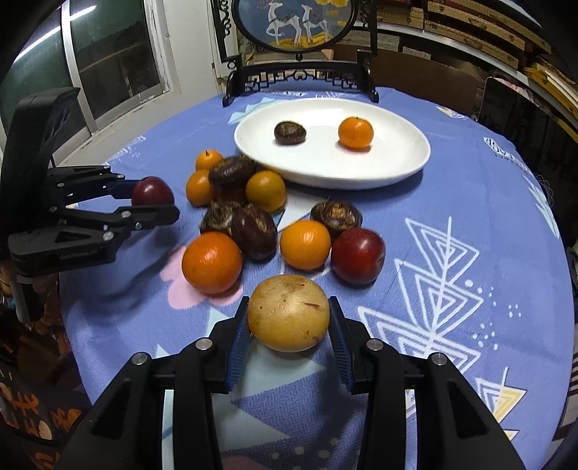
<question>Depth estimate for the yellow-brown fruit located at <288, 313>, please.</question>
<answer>Its depth is about 9.6 centimetres.</answer>
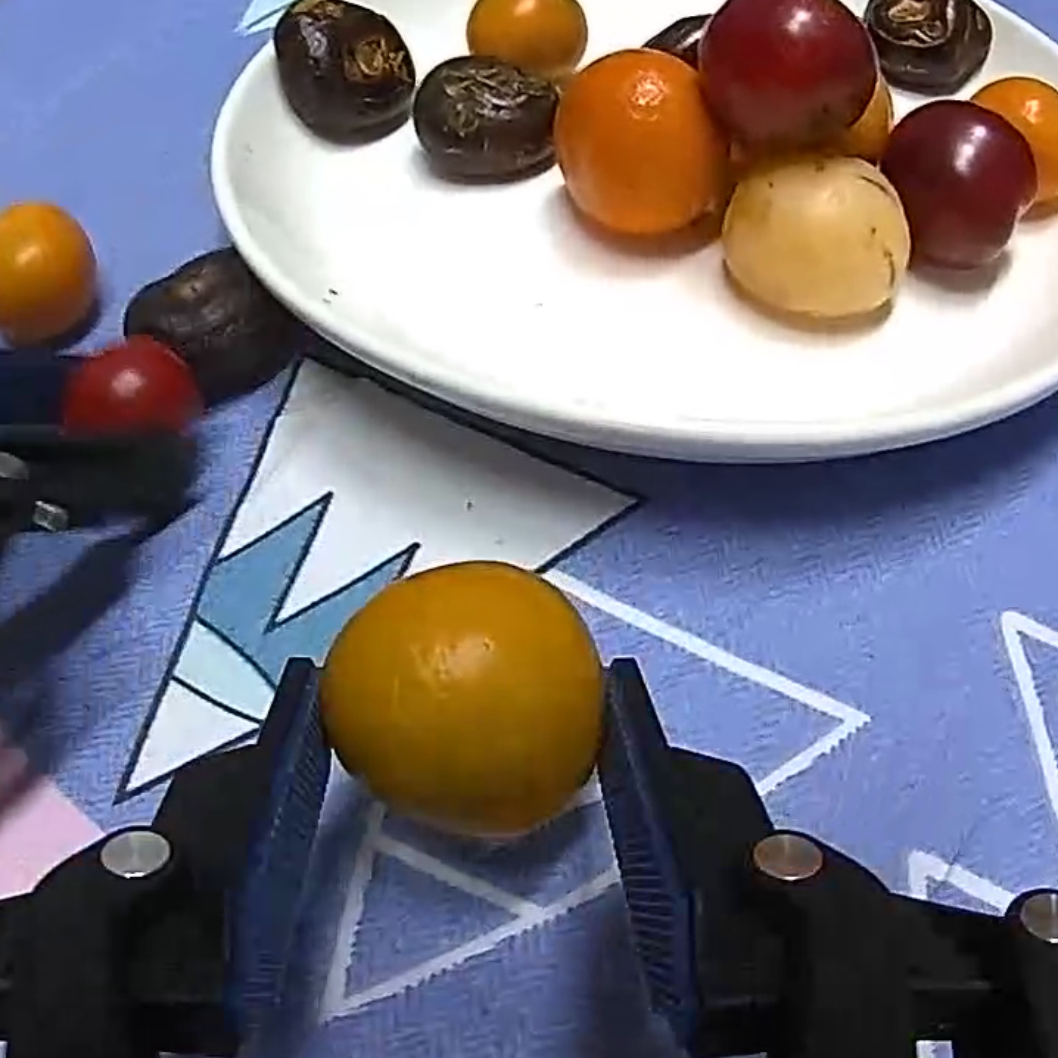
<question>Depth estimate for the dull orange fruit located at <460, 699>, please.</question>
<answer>Its depth is about 10.2 centimetres.</answer>
